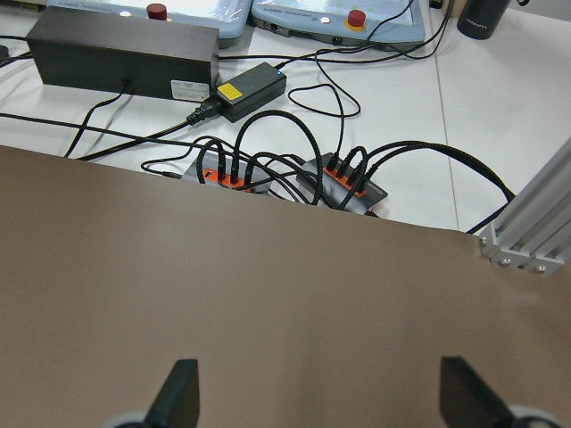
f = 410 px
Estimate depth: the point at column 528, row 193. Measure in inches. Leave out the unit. 13.2
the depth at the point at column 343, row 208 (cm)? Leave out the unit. 42.8
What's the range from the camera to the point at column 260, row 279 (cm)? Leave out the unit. 34.4
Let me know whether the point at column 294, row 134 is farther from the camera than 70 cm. no
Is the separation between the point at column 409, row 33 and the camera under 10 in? no
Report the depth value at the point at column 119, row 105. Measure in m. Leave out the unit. 0.533
